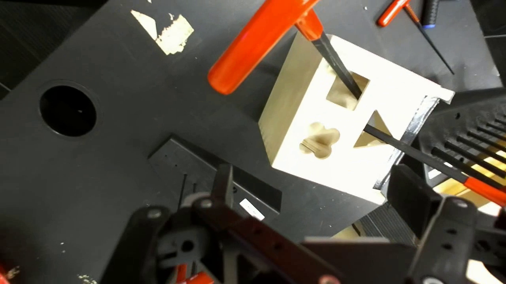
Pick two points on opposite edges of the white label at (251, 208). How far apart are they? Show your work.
Real span ≈ 4.3 cm
Edges: (242, 200), (262, 219)
Apparent span = √((262 - 242)² + (219 - 200)²) = 28 px
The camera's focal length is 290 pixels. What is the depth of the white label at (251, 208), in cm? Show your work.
Depth = focal length · real span / apparent span = 290 · 4.3 / 28 = 44.5 cm
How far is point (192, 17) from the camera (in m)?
0.364
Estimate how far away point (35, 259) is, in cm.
48.6
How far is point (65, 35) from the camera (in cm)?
100.2
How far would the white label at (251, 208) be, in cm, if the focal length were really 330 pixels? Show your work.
Depth = focal length · real span / apparent span = 330 · 4.3 / 28 = 50.7 cm
